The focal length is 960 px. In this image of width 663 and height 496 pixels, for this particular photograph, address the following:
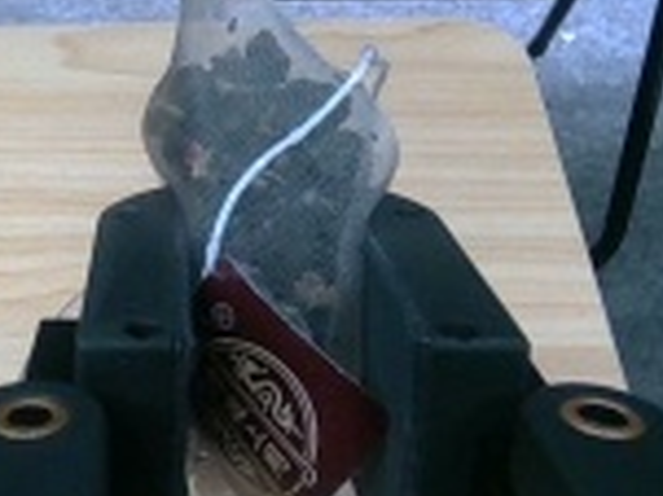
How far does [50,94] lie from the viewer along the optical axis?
0.325 m

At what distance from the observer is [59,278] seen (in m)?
0.271

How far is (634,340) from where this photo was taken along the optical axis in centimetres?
103.0

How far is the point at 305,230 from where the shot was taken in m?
0.097

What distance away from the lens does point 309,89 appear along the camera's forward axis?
10.3 cm

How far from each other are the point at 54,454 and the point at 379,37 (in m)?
0.303

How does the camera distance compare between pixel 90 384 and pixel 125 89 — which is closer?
pixel 90 384

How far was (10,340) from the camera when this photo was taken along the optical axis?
256mm

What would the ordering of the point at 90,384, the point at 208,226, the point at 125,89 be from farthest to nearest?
the point at 125,89 > the point at 208,226 > the point at 90,384

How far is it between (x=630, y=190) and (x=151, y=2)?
2.449 feet

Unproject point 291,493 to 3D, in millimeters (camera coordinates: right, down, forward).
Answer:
(-4, 23, 92)

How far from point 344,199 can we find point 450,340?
0.93 inches

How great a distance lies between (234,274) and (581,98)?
1254 millimetres

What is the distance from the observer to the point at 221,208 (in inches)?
3.78

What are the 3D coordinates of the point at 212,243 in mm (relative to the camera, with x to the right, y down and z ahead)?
(-12, 0, 95)

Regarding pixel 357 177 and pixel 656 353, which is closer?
pixel 357 177

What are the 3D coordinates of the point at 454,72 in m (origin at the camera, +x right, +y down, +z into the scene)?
(0.041, -0.061, 0.341)

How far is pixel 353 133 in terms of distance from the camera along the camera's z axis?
100 millimetres

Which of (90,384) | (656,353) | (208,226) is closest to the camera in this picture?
(90,384)

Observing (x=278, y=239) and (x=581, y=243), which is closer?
(x=278, y=239)

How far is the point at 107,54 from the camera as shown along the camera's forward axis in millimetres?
340

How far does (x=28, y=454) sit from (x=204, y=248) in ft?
0.114

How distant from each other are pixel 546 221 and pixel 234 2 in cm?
19.6
